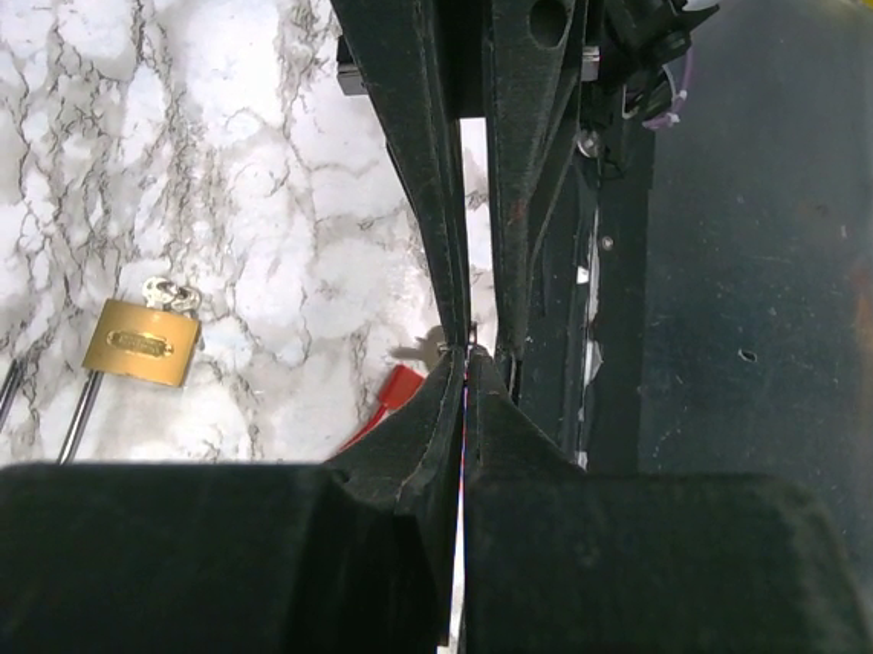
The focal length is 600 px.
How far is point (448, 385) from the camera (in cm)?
11.8
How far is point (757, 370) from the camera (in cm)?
61.8
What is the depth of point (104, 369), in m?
0.364
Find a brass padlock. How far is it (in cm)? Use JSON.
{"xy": [141, 341], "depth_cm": 37.4}
